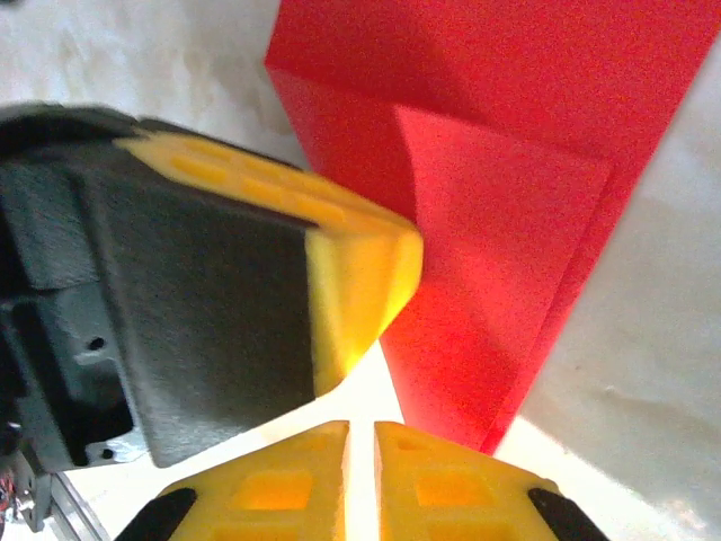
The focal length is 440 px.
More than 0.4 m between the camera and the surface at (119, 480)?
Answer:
no
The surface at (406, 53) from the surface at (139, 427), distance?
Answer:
0.097 m
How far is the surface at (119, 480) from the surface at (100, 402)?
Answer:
0.195 m
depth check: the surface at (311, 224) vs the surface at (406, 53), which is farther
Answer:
the surface at (406, 53)
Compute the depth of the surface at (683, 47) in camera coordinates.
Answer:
0.073 m
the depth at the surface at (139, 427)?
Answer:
0.082 m
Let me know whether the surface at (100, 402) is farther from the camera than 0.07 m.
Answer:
yes
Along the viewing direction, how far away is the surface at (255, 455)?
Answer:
0.074 m
